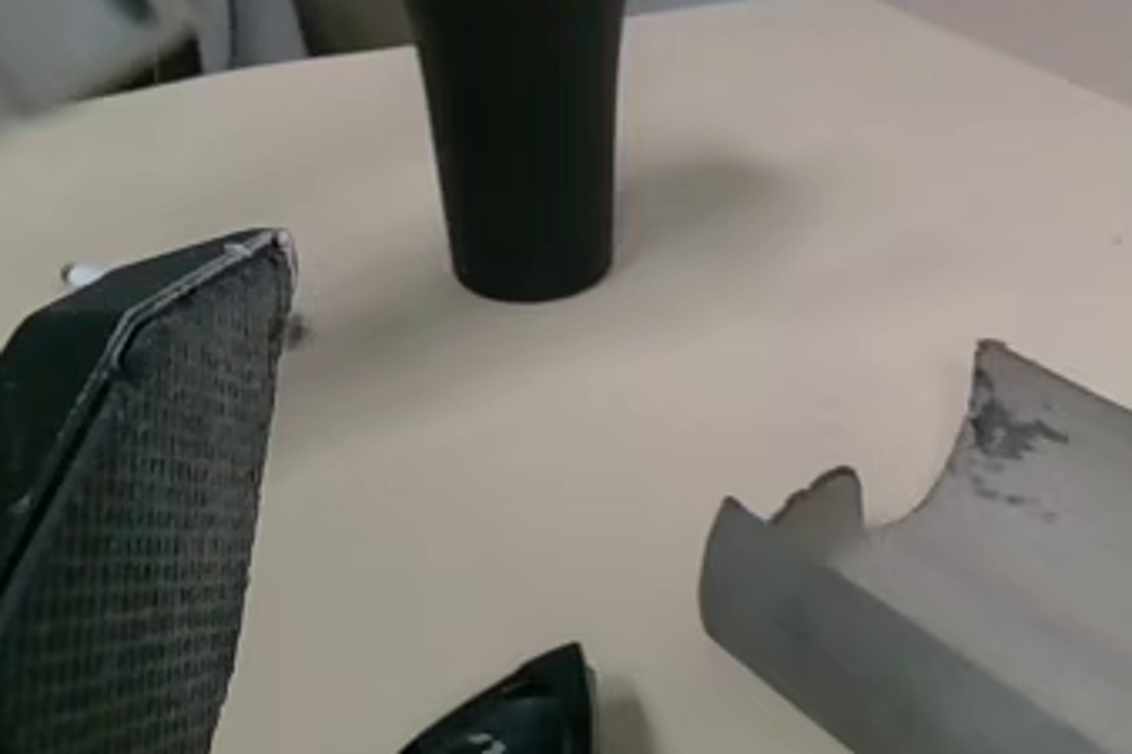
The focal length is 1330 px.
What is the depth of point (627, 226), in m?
0.521
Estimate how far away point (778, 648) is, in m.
0.287
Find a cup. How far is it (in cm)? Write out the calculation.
Location: (500, 149)
Edges: (430, 118), (614, 118)
Apparent span = 614 - 430 = 184 px
Actual span ≈ 6.4 cm
Depth = focal length · actual span / apparent span = 1330 · 6.4 / 184 = 46.3 cm
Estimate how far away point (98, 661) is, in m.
0.066
